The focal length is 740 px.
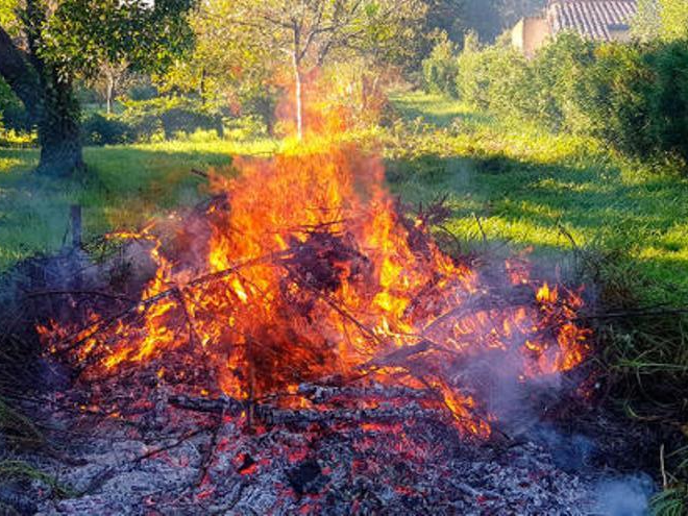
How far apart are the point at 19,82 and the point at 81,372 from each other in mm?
8711

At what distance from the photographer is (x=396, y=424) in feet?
13.3

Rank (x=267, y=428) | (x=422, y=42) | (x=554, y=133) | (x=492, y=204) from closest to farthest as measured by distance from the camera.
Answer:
1. (x=267, y=428)
2. (x=492, y=204)
3. (x=554, y=133)
4. (x=422, y=42)

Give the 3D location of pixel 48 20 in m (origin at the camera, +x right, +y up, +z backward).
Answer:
(-4.21, 3.38, -10.41)

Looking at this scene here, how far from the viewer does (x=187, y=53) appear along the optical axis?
11.7 metres

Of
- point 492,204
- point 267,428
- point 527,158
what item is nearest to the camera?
point 267,428

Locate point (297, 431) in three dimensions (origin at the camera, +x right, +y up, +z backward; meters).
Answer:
(-0.25, -0.95, -4.02)

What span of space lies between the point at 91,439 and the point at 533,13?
6640cm

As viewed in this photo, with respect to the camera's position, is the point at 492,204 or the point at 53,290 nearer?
the point at 53,290

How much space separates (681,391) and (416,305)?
1.69 m

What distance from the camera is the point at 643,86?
1142 cm

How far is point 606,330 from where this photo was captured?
4676mm

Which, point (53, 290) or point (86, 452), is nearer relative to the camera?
point (86, 452)

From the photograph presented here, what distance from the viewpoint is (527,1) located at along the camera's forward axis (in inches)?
2623

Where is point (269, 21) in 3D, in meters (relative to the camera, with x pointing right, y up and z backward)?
(-1.67, 5.29, -16.46)

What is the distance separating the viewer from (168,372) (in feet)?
15.5

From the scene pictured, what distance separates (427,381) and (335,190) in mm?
2195

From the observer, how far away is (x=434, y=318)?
4.99m

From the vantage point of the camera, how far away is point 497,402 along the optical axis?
444 centimetres

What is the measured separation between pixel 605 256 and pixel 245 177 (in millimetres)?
3038

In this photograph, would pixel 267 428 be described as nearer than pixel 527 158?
Yes

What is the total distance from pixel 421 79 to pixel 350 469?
38.7m

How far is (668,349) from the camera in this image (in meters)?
4.55
